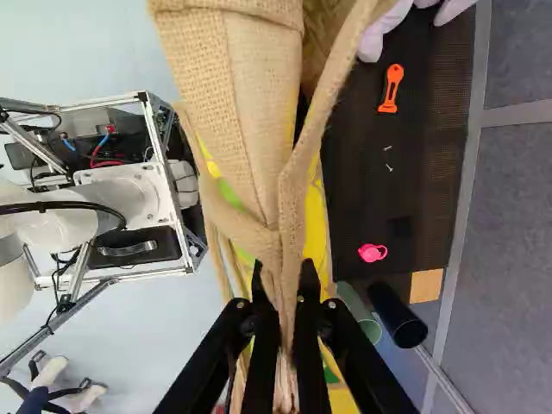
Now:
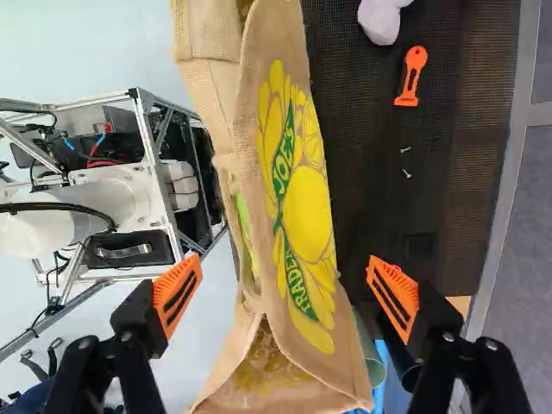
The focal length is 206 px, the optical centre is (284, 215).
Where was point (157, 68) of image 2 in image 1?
[147, 70]
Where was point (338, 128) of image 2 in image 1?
[333, 130]
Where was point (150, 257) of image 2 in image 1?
[155, 253]
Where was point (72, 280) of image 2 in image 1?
[81, 278]
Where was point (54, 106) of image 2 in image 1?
[59, 107]
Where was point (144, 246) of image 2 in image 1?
[149, 243]
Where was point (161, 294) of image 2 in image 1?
moved
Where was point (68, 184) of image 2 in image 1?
[72, 184]
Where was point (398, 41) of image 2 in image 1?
[381, 59]
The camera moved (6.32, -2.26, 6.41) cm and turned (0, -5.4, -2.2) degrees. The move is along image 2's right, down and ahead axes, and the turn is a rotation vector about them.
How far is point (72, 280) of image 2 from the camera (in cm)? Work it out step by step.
Match in image 1: (81, 278)
Lens distortion: too large to triangulate
Depth ≈ 54.7 cm
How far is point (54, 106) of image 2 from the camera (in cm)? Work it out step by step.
Match in image 1: (59, 107)
Lens distortion: too large to triangulate
Depth ≈ 51.9 cm
